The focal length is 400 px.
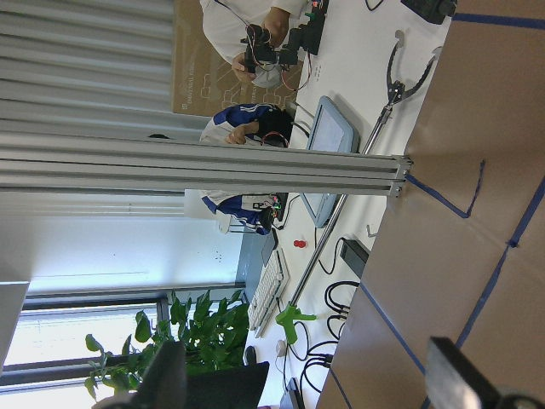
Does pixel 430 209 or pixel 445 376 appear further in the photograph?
pixel 430 209

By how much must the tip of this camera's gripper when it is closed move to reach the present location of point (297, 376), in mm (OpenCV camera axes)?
(59, 461, 1036)

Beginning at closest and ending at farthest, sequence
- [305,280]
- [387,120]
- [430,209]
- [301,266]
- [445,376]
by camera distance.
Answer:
[445,376] → [430,209] → [387,120] → [305,280] → [301,266]

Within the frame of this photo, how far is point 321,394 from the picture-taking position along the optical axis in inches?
36.36

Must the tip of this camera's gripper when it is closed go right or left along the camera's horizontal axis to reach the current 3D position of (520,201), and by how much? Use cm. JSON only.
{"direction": "right", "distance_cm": 27.7}

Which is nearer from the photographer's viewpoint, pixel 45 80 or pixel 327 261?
pixel 327 261

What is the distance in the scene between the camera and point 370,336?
2.430ft

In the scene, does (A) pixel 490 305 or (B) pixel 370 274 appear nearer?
(A) pixel 490 305

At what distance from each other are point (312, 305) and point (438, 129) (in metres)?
0.69

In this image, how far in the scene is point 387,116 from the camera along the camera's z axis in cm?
79.5

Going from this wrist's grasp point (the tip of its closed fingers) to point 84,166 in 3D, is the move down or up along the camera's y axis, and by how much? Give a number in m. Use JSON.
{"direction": "up", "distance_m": 0.104}

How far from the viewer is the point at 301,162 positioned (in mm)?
576

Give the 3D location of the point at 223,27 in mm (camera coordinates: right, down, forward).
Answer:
(-185, -646, 1447)

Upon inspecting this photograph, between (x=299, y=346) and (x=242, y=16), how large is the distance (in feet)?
3.68

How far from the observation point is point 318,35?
112.9 cm

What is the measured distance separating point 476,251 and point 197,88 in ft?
8.66

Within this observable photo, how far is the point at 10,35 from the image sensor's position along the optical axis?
277.7 cm

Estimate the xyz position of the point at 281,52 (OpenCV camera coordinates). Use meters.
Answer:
(0.021, -0.444, 1.158)

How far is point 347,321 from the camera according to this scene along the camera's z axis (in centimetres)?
81.9

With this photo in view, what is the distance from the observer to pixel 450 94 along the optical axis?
56.8 centimetres

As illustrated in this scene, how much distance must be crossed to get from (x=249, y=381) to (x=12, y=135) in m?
0.86

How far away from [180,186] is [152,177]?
37mm

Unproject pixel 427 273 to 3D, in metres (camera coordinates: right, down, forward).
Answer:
(0.233, 0.105, 0.605)

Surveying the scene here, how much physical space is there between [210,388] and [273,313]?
1.425ft

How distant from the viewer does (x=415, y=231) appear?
629 mm

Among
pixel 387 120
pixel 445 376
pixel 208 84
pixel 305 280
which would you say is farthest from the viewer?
pixel 208 84

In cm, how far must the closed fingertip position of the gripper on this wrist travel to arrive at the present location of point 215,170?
40.3
